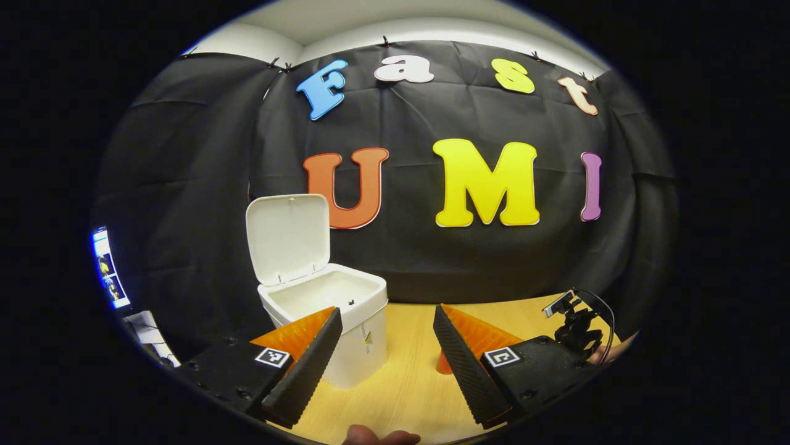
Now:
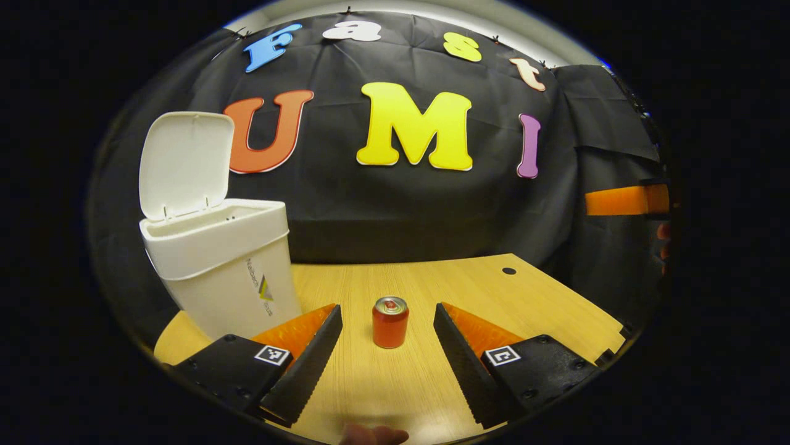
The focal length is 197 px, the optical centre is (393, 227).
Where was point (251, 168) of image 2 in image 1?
[341, 225]
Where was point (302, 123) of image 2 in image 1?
[383, 184]
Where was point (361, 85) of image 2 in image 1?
[432, 143]
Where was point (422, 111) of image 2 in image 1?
[491, 168]
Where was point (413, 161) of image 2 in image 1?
[486, 221]
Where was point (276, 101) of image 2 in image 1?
[353, 158]
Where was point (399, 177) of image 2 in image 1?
[473, 235]
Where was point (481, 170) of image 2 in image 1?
[547, 221]
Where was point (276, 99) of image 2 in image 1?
[353, 156]
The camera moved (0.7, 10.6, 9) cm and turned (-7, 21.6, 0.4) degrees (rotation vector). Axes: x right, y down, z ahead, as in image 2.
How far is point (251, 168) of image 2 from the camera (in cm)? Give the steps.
Match in image 1: (341, 225)
Lens distortion: too large to triangulate
Depth ≈ 42.4 cm
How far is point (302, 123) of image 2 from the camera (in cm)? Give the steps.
Match in image 1: (383, 184)
Lens distortion: too large to triangulate
Depth ≈ 43.8 cm
